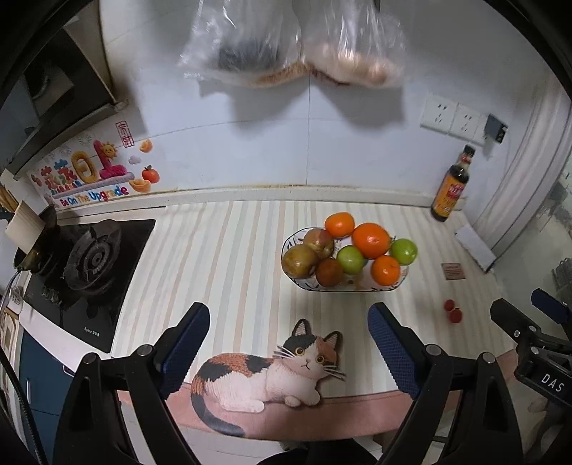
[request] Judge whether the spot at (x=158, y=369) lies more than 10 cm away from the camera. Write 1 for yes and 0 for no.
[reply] 0
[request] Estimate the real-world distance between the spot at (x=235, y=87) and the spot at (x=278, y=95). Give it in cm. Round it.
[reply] 9 cm
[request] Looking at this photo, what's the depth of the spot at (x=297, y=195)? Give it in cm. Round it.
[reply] 56 cm
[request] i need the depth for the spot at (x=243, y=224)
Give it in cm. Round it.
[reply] 53 cm
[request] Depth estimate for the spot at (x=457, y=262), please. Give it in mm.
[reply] 441 mm
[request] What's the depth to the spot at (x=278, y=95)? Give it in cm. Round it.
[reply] 36 cm
